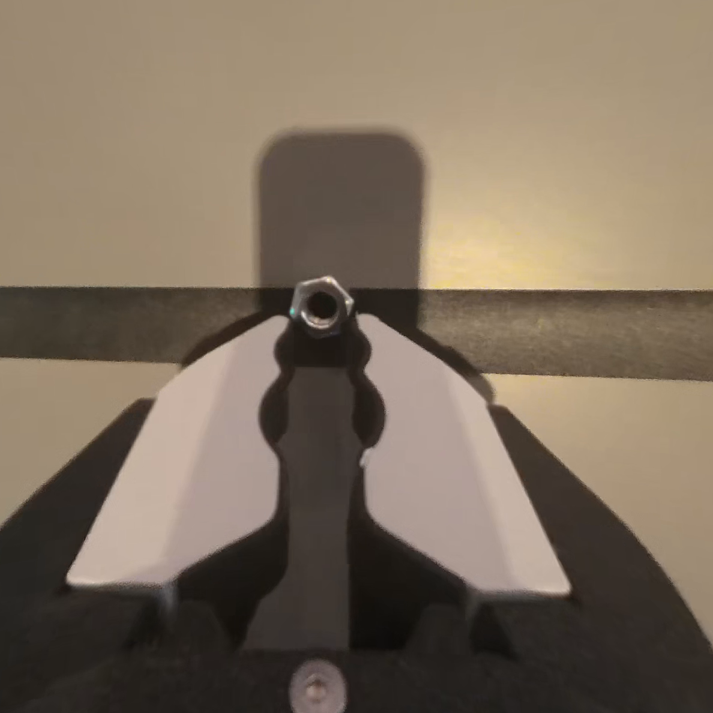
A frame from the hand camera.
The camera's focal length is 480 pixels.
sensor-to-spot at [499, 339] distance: 14.2 centimeters.
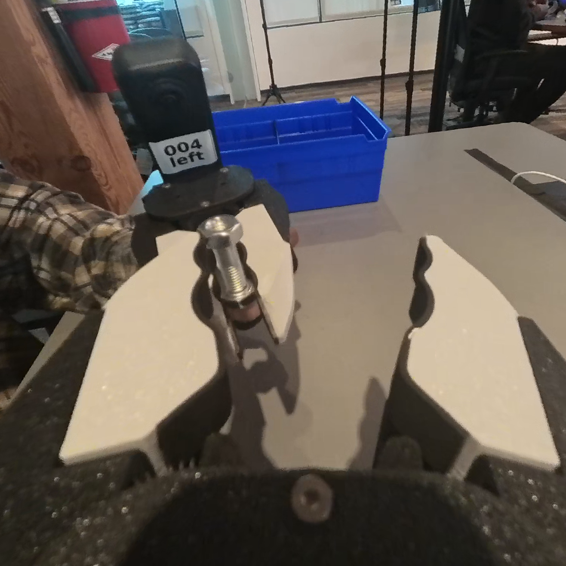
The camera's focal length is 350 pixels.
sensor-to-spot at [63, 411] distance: 7.0 centimeters.
